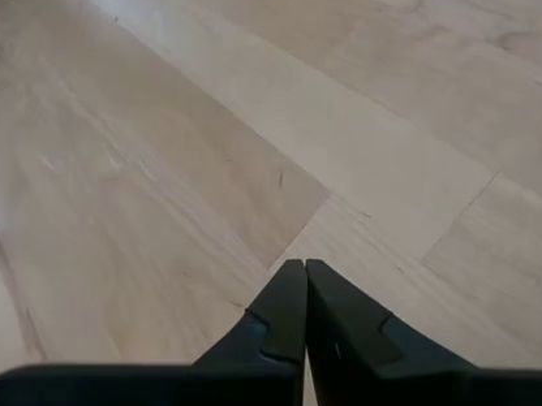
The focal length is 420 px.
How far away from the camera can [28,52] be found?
40.1 centimetres

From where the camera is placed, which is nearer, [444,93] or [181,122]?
[444,93]

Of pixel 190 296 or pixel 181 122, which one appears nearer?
pixel 190 296

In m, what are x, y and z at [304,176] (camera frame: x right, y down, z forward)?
(0.017, -0.013, 0.212)

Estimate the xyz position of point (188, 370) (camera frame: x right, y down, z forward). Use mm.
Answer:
(-7, 14, 34)

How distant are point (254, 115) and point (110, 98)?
0.136m

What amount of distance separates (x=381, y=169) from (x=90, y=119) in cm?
22.9

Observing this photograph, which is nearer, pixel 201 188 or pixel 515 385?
pixel 515 385

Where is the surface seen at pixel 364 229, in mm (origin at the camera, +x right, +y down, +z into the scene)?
(41, 12, 189)

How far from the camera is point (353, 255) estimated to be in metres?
0.187

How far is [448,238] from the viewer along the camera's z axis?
0.560 feet

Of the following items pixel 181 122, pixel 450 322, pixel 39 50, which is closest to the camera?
pixel 450 322

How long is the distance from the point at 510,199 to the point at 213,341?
147 mm

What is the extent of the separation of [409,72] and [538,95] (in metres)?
0.056

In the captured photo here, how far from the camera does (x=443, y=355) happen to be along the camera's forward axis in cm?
6.1

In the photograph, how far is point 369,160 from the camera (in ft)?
0.649

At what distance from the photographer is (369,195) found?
192 mm

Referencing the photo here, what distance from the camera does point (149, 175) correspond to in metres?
0.265

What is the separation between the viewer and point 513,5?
0.188 meters

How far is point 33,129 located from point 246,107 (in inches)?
8.53

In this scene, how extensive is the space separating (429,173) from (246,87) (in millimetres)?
120

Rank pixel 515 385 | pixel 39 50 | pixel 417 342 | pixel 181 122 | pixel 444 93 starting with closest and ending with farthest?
pixel 515 385, pixel 417 342, pixel 444 93, pixel 181 122, pixel 39 50

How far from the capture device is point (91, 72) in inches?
13.18
